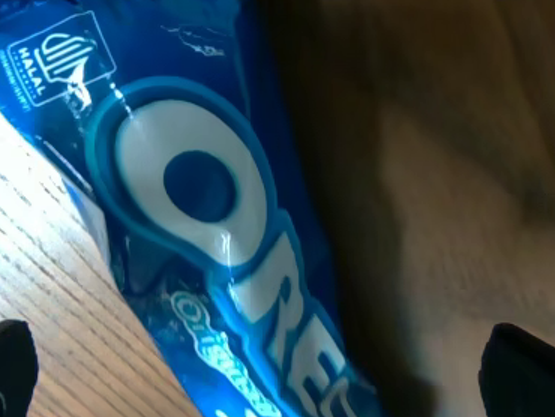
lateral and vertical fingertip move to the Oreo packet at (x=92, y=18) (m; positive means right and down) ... -0.022, -0.062
